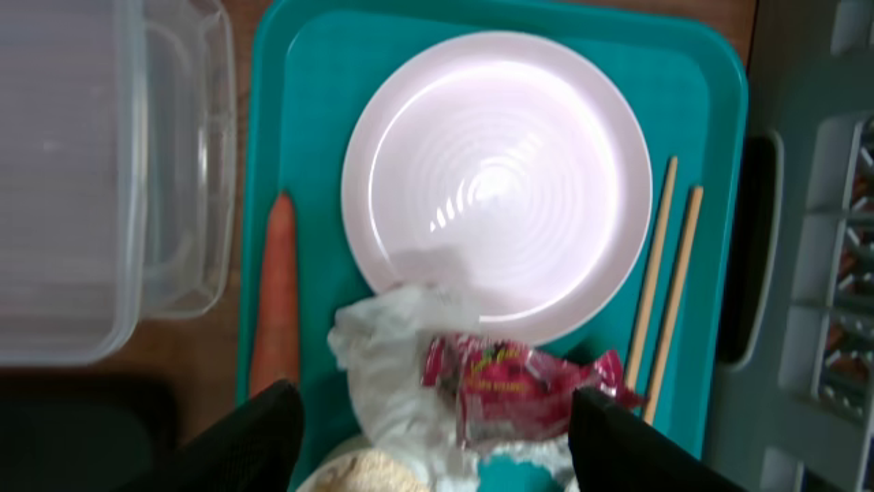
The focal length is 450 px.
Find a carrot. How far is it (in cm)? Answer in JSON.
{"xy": [277, 335], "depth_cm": 25.2}
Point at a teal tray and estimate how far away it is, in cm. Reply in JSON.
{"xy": [332, 43], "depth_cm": 26.4}
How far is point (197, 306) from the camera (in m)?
0.26
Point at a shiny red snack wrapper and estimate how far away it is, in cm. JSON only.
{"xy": [508, 383], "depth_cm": 25.7}
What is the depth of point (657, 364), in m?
0.30
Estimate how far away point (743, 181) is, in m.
0.29
